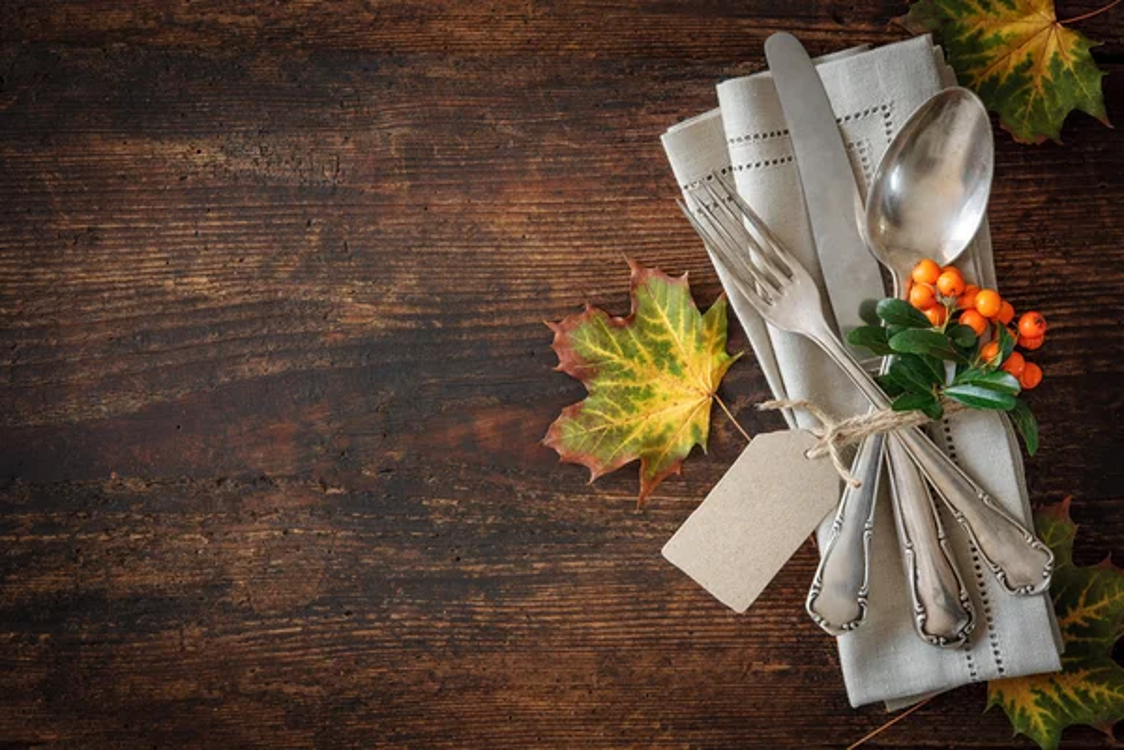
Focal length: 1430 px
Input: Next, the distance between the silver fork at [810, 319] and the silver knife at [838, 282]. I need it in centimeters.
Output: 2.0 cm
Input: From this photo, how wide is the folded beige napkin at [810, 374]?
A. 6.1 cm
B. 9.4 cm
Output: B
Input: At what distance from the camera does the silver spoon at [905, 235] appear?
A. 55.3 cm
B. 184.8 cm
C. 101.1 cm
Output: A
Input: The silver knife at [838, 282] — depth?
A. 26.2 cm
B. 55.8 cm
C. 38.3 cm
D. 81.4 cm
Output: B
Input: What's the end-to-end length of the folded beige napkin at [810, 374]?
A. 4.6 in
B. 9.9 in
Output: B
